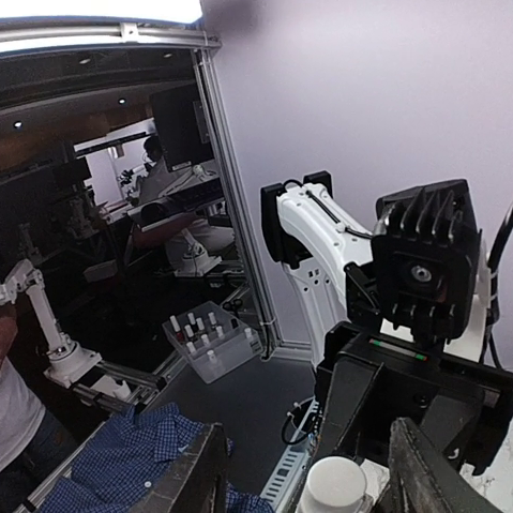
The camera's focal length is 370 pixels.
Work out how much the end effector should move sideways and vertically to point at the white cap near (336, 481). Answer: right by 0.007 metres, down by 0.002 metres
